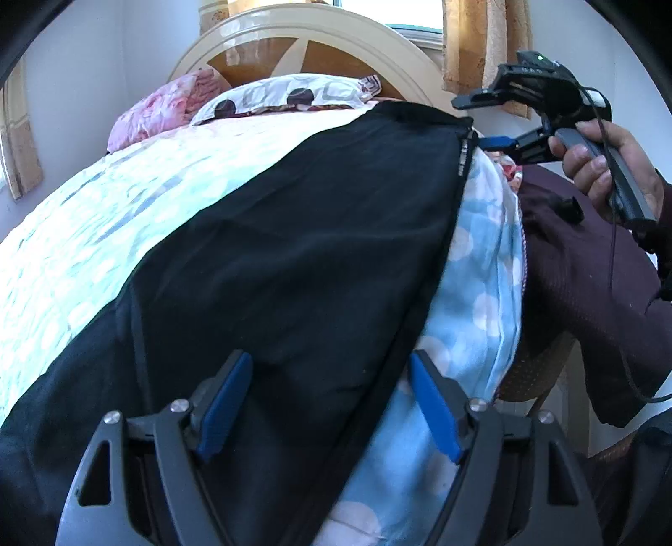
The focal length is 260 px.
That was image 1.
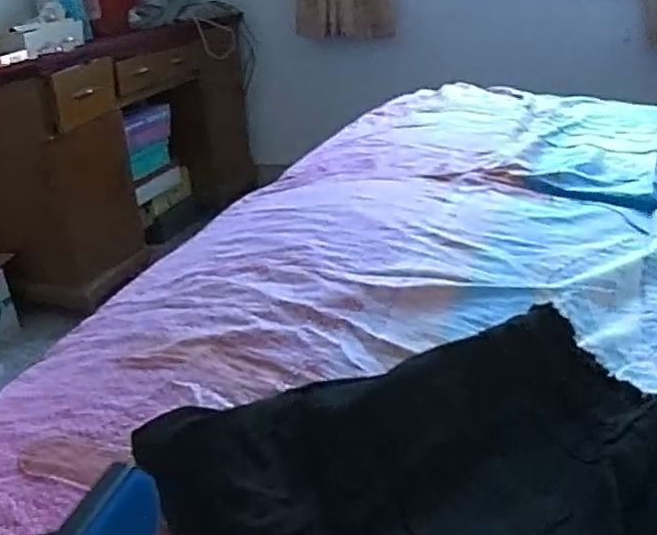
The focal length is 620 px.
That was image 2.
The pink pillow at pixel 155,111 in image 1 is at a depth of seventy-four centimetres.
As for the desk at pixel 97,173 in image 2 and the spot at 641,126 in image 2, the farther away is the desk at pixel 97,173 in image 2.
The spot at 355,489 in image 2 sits thirty centimetres from the camera.
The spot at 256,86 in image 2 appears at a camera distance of two hundred fifty-nine centimetres.
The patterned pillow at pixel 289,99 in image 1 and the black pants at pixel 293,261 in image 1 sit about seventy-four centimetres from each other.
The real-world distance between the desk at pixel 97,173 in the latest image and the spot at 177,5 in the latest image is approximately ninety-five centimetres.
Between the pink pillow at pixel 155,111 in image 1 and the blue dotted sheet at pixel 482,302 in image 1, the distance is one hundred thirty centimetres.
